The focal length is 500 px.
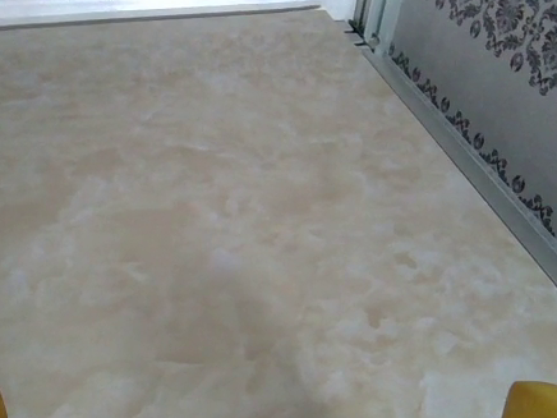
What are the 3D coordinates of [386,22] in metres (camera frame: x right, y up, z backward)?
(0.120, 0.208, -0.570)

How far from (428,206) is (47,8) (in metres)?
0.406

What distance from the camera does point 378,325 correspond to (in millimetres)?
269

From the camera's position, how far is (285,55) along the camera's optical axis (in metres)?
0.477

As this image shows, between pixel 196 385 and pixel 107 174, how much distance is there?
166mm

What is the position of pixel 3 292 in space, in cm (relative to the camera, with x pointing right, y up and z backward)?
(-14.8, -4.5, -26.1)

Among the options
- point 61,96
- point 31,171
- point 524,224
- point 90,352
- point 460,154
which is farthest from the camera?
point 460,154

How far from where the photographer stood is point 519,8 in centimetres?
40.0

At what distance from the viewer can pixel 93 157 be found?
1.138ft

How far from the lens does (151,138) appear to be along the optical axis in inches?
14.51

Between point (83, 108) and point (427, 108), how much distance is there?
30.7 cm

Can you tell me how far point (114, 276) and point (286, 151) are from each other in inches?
6.24

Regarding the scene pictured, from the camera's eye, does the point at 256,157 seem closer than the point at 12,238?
No

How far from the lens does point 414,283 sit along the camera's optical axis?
293 mm

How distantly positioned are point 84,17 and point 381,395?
0.454 metres

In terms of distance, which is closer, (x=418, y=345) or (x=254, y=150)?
(x=418, y=345)

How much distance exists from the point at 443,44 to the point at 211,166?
0.926 feet

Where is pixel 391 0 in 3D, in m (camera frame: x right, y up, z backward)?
(0.122, 0.226, -0.554)

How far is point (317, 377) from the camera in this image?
9.62 inches

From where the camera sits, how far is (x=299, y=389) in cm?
23.9

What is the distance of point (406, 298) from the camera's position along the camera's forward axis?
28.5 cm

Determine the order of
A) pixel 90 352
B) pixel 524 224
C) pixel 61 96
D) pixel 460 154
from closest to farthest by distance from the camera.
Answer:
pixel 90 352, pixel 524 224, pixel 61 96, pixel 460 154

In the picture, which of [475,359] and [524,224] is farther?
[524,224]
